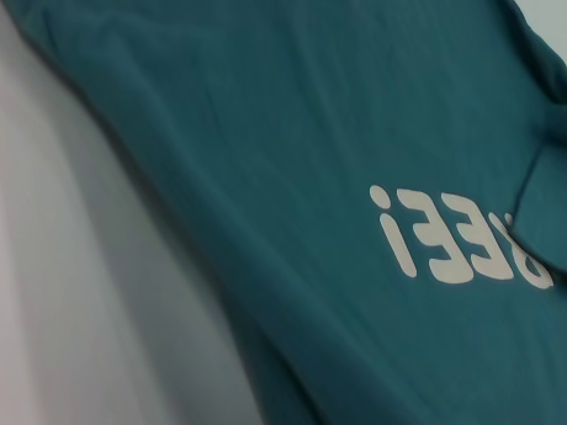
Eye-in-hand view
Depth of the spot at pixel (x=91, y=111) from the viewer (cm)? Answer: 27.2 centimetres from the camera.
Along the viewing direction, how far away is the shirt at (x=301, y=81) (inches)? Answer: It's 14.7 inches away.
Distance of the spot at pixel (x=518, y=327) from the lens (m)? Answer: It's about 0.365 metres away.
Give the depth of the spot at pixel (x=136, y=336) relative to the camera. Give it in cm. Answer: 22.8 centimetres, roughly.
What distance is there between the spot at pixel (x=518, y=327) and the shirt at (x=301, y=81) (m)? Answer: My estimate is 0.161 metres.
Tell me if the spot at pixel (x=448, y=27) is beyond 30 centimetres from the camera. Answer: yep
